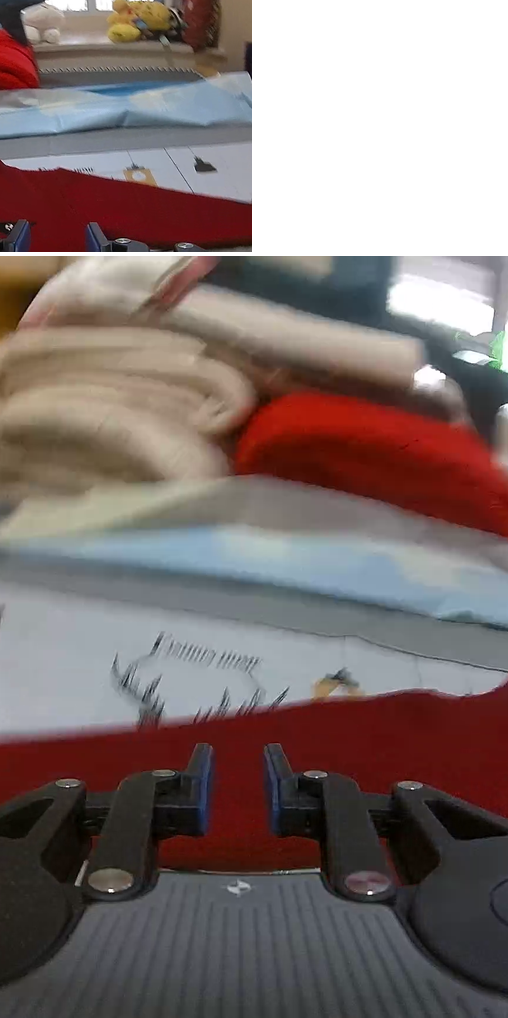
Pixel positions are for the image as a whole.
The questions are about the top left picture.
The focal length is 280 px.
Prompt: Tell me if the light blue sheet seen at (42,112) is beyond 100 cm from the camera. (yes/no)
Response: No.

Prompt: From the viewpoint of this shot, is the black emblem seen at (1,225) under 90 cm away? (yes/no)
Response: Yes.

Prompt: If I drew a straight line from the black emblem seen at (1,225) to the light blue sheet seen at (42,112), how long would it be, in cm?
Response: 49.0 cm.

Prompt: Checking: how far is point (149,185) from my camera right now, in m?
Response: 0.541 m.

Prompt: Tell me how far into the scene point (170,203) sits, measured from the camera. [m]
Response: 0.497 m.

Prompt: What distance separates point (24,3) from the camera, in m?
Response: 0.912 m.

